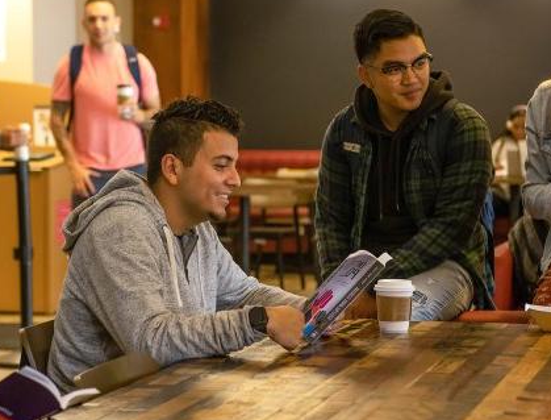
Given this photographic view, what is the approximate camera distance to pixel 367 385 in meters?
2.98

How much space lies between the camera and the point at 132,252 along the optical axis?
11.2 ft

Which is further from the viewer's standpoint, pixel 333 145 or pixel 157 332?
pixel 333 145

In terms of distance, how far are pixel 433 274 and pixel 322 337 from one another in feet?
4.43

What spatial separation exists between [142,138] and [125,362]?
575 cm

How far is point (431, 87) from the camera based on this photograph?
508cm

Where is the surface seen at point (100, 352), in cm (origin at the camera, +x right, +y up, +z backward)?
(-42, -34, -352)

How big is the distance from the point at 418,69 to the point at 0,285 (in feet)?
16.7

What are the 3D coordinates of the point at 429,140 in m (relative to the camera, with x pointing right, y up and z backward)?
(0.52, 0.24, -5.01)

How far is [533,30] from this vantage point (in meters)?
14.6

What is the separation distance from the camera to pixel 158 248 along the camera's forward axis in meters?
3.52

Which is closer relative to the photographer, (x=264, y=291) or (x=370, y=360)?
(x=370, y=360)

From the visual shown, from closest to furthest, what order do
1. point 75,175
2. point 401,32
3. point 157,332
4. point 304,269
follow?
1. point 157,332
2. point 401,32
3. point 75,175
4. point 304,269

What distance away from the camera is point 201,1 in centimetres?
1516

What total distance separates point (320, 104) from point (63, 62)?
6832mm

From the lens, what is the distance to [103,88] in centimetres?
851

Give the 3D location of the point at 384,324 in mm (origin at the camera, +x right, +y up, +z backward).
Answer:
(279, -292, -3762)

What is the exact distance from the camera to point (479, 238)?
16.8 feet

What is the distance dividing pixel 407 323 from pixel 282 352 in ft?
1.62

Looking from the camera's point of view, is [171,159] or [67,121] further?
[67,121]

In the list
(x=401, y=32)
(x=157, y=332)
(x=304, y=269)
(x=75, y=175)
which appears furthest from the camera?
(x=304, y=269)

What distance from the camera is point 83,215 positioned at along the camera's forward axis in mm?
3560

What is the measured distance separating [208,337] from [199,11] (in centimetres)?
1208
